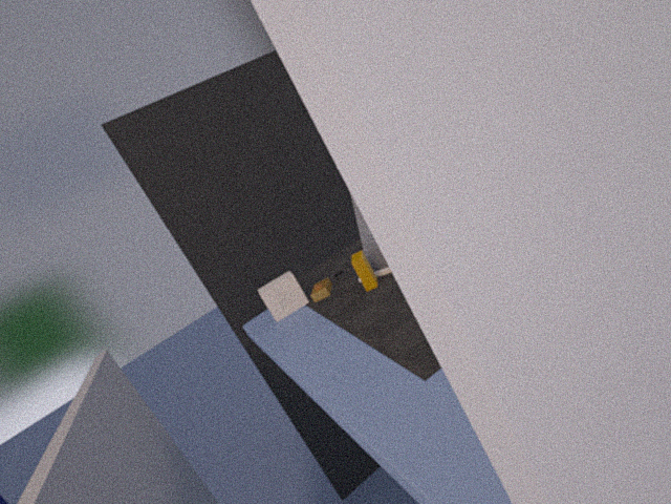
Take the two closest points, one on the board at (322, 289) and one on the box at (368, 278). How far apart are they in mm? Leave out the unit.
83

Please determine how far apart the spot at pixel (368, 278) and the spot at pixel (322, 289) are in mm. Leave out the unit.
125

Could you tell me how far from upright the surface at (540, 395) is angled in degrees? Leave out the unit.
0

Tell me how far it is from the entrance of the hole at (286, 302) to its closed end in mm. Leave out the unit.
5

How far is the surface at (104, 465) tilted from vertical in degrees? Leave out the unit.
0

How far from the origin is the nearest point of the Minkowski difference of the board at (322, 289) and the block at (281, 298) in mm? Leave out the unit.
15

